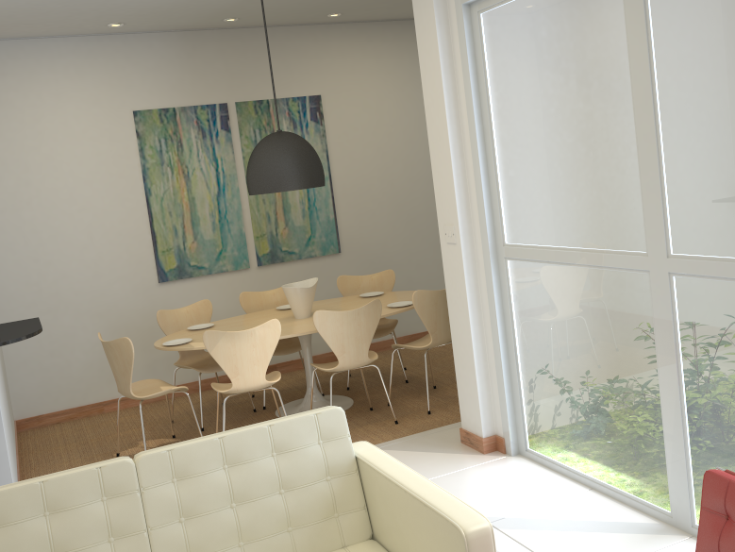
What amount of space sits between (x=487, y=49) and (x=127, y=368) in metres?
3.11

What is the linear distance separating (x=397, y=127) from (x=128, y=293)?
2997 millimetres

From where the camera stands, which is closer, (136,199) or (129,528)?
(129,528)

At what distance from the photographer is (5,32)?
649 cm

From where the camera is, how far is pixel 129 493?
2866 millimetres

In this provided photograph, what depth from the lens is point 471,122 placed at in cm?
478

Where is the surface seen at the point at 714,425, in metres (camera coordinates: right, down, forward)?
(1.47, 0.63, 3.55)

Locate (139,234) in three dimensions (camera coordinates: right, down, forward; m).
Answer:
(-1.98, -0.36, 7.25)

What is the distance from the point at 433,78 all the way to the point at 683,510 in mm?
2695

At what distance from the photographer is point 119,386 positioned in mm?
5788

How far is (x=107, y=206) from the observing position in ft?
23.4

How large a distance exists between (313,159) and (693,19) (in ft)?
11.1

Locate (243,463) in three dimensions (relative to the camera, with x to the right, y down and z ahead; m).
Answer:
(-0.44, 0.67, 3.02)

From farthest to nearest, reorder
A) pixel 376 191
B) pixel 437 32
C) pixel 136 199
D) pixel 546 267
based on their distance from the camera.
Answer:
pixel 376 191 > pixel 136 199 > pixel 437 32 > pixel 546 267

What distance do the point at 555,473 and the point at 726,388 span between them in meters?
1.44

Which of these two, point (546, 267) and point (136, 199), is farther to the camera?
point (136, 199)

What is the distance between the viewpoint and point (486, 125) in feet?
15.6

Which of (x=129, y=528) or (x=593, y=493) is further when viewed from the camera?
(x=593, y=493)

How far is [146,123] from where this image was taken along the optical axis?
23.6 ft

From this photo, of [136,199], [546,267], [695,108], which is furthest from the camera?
[136,199]

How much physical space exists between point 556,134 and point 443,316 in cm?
221

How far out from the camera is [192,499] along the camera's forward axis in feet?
9.62

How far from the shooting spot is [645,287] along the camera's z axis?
3.78m
